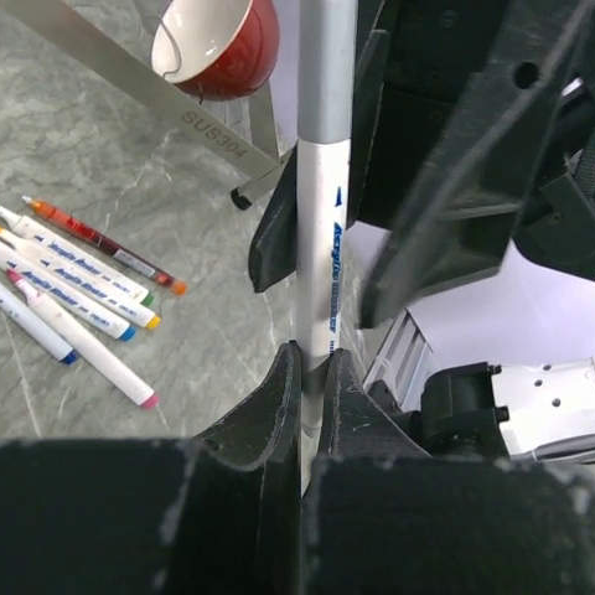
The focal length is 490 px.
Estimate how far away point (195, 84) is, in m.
0.379
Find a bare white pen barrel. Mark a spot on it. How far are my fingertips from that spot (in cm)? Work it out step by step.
Where the fingertips would meet: at (322, 358), depth: about 14.9 cm
Bare white pen barrel: at (44, 306), depth: about 26.9 cm
Forward = object depth - fingertip depth = 26.9 - 14.9 = 12.0 cm
Right of the fingertips: about -16.1 cm
Down from the fingertips: about -1.4 cm
Straight-line distance = sqrt(forward^2 + right^2 + down^2) = sqrt(12.0^2 + (-16.1)^2 + (-1.4)^2) = 20.1 cm
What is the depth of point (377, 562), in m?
0.030
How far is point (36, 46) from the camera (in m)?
0.349
